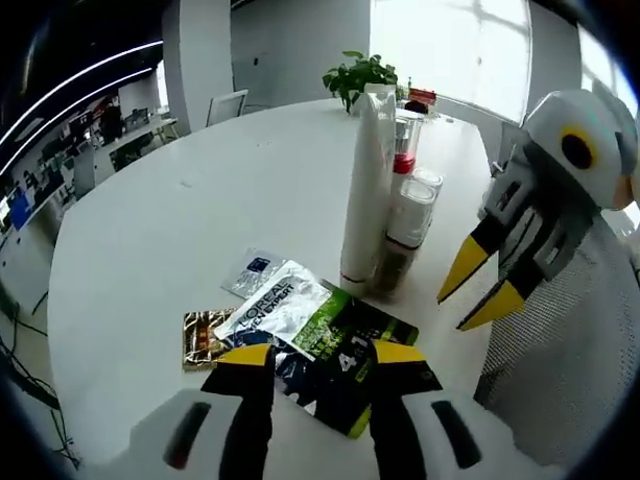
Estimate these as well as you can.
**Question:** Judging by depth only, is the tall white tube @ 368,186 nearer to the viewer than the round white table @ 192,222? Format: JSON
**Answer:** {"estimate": true}

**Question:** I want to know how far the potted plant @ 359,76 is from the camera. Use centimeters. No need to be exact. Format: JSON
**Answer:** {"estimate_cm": 76}

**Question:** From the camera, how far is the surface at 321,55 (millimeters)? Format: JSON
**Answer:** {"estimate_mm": 1979}

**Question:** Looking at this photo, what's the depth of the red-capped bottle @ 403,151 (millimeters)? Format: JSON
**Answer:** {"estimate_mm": 162}

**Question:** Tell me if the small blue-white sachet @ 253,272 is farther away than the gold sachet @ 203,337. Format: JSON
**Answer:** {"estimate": true}

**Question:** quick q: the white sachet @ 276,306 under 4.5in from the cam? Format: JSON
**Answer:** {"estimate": false}

